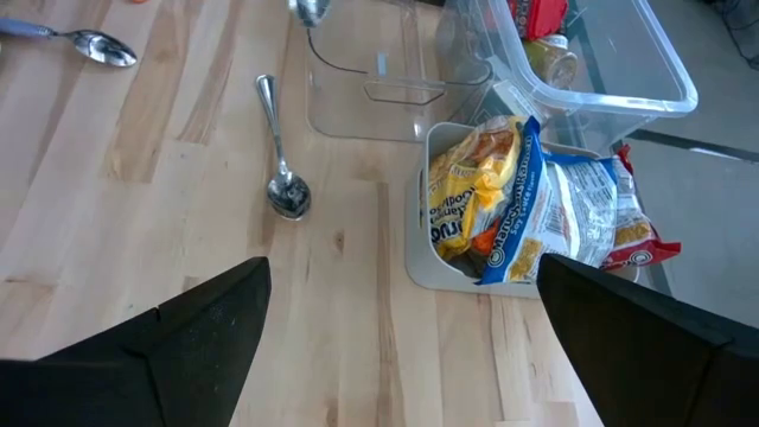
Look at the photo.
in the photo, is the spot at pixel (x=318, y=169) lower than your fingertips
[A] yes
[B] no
[B]
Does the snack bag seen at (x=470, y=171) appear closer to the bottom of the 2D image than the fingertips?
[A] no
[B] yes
[A]
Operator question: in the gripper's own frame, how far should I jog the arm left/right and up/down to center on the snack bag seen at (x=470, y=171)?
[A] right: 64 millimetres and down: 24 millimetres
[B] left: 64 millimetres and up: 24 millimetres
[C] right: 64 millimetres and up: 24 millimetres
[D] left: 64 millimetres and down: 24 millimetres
[A]
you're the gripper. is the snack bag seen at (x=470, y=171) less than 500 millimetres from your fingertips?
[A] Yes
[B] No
[A]
